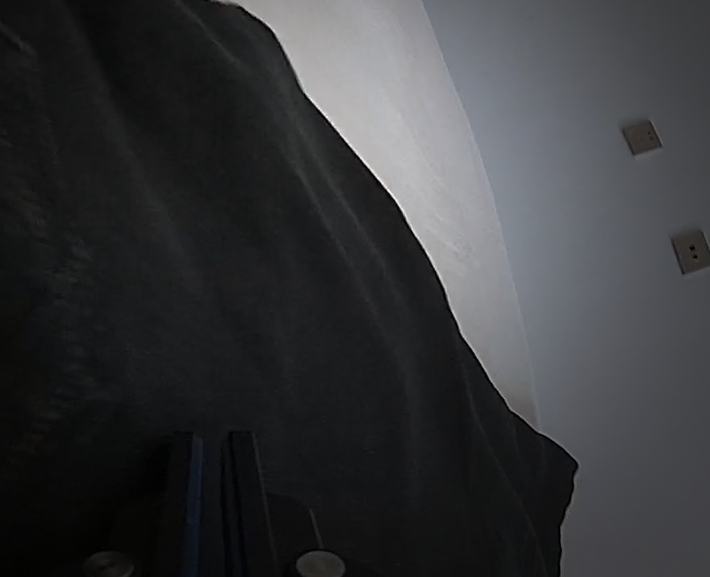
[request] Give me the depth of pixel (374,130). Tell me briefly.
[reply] 0.37 m.
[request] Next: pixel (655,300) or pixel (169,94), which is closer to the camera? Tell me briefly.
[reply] Pixel (169,94), I think.
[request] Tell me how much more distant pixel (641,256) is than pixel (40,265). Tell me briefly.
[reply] 1.25 m behind.
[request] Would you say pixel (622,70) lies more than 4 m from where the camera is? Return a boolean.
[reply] false
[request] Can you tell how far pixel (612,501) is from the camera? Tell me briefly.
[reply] It's about 1.26 m away.
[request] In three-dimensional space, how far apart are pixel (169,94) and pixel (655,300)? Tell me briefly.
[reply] The distance is about 1.41 m.
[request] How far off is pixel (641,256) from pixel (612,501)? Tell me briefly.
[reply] ~0.56 m
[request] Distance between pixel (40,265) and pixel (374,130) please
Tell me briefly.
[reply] Around 0.29 m.
